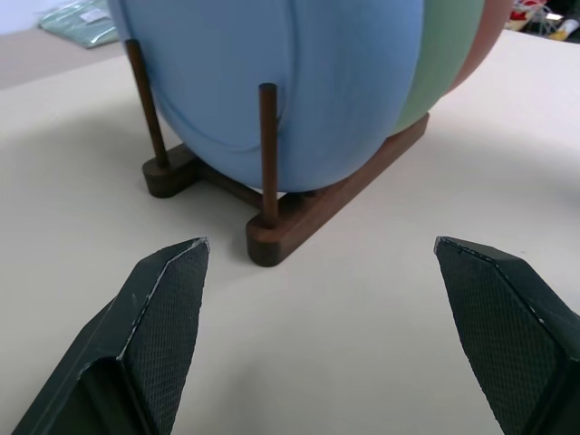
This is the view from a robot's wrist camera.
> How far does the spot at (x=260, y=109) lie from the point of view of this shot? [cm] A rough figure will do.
15 cm
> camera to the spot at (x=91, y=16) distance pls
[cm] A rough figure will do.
51 cm
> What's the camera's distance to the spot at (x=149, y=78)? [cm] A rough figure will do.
20 cm
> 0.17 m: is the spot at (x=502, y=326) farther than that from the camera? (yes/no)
No
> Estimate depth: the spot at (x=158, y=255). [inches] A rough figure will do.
3 in
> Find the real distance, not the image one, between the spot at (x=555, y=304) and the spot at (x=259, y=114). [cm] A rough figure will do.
12 cm
